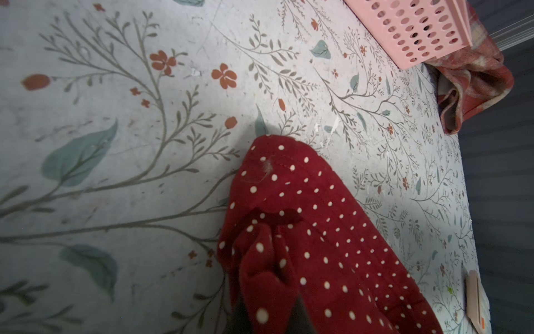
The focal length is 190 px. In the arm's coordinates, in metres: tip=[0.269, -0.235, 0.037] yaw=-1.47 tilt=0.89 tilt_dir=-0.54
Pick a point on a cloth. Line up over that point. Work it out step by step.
Cloth: at (303, 245)
Spot straight below the gripper: (245, 263)
Error right in the image ≈ 0.026 m
Error up in the image ≈ 0.010 m
Image right, in the arm's axes = (cos(yaw), sin(yaw)) = (cos(-1.47), sin(-1.47)) = (0.101, -0.995)
Image up, in the arm's axes = (-sin(yaw), cos(yaw)) = (0.995, 0.101)
Move = error right × image right + error up × image up = 0.026 × (0.101, -0.995) + 0.010 × (0.995, 0.101) = (0.013, -0.025) m
Target = tip + move = (0.269, -0.235) + (0.013, -0.025) = (0.282, -0.260) m
Length of the move = √(0.013² + (-0.025)²) = 0.028 m
Lined up before the move (within 0.02 m)? 0.028 ≥ 0.02, so no
